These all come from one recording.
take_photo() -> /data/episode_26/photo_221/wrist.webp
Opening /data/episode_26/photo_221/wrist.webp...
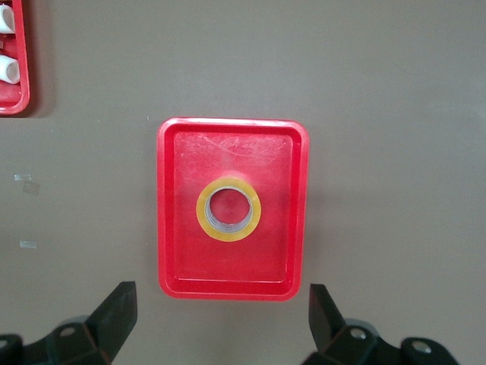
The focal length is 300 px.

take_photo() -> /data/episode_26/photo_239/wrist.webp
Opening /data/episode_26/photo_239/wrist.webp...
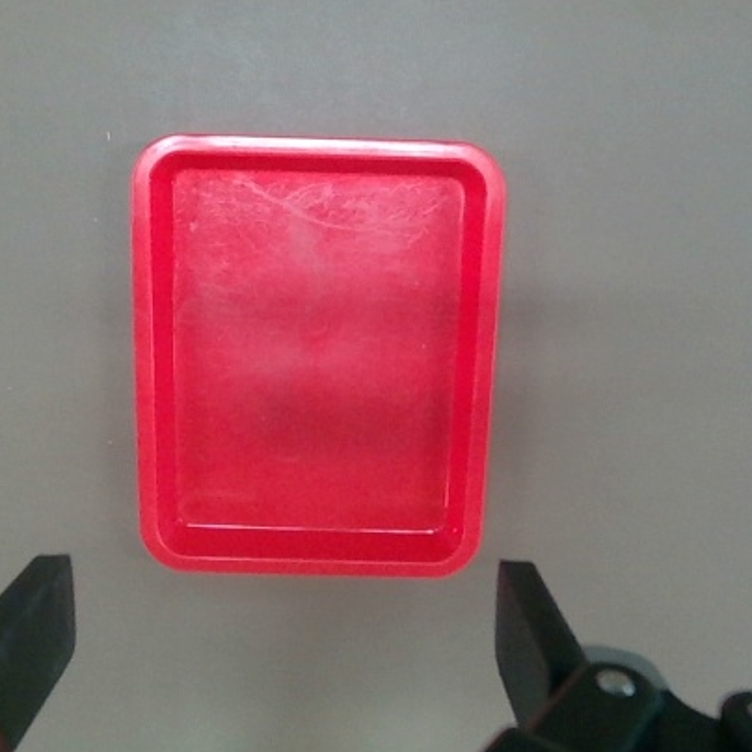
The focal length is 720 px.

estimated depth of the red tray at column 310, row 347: 56 cm
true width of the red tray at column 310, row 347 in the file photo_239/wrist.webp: 26 cm
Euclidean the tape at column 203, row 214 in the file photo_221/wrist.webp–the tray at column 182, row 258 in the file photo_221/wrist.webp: 12 cm
